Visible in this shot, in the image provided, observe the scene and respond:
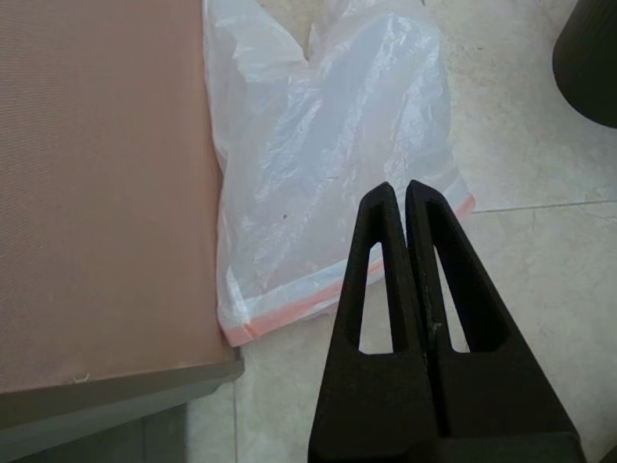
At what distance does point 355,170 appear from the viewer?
0.582 m

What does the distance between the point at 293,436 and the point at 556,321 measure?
375 millimetres

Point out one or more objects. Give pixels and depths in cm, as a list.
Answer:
- bin (609,82): 62.9 cm

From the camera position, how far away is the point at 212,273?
578 mm

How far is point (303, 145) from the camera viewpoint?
1.909ft

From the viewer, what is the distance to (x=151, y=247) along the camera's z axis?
43.5 cm

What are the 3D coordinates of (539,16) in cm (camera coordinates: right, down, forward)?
(35.8, -33.4, 75.1)

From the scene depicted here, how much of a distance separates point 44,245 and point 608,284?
65.2 cm

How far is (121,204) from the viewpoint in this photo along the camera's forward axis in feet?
1.274

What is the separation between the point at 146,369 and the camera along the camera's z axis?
40.7 cm

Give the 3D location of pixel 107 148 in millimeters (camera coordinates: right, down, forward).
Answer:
(-140, -58, 373)

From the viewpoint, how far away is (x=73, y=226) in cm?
32.9

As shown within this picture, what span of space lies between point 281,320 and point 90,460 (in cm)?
34.5

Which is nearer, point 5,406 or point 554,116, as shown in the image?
point 5,406

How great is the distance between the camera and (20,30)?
0.961ft

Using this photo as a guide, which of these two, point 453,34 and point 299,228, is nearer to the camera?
point 299,228

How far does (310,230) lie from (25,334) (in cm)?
33.8

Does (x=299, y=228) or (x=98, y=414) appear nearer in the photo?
(x=98, y=414)
